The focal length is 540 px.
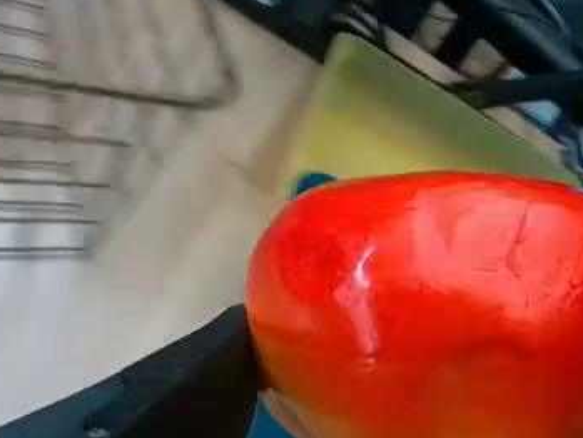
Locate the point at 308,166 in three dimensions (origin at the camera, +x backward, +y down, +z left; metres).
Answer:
(-0.410, -0.039, -0.014)

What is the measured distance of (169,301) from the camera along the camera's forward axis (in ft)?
0.952

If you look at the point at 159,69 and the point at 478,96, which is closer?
the point at 159,69

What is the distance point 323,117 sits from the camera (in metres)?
0.459

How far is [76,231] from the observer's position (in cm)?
29.4

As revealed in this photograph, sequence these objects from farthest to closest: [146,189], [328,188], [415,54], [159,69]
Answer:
[415,54], [159,69], [146,189], [328,188]

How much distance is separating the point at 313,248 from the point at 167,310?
21.4 cm

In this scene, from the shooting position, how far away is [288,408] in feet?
0.307

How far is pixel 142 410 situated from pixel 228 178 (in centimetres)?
30.6

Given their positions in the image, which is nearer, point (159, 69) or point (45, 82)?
point (45, 82)

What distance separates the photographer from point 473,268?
0.077 metres

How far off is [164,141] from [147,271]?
102 millimetres

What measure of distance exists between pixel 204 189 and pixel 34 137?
0.094 m

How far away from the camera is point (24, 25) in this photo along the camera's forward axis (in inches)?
14.70

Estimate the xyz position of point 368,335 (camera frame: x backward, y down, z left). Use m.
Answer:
(-0.080, 0.017, -0.012)

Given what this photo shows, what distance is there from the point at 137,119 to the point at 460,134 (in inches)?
10.76

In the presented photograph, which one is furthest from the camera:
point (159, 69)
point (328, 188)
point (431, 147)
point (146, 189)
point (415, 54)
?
point (415, 54)

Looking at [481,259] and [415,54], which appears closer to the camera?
[481,259]

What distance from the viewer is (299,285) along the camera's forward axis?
0.287 ft

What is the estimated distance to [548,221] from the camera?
79 mm

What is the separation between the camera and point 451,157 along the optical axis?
0.491 meters

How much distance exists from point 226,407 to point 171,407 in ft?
0.063

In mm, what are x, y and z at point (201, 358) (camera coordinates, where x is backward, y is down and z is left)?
(-82, 21, 13)
